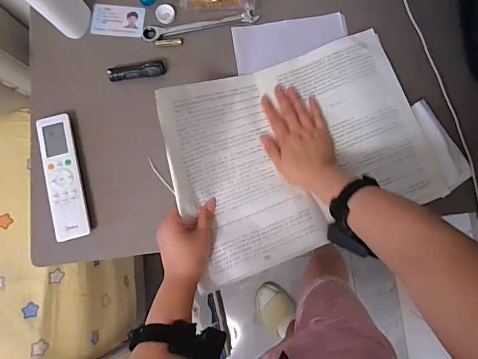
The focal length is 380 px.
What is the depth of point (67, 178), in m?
0.58
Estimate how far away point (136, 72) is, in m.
0.62
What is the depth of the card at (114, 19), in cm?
65.7
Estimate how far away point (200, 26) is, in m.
0.67
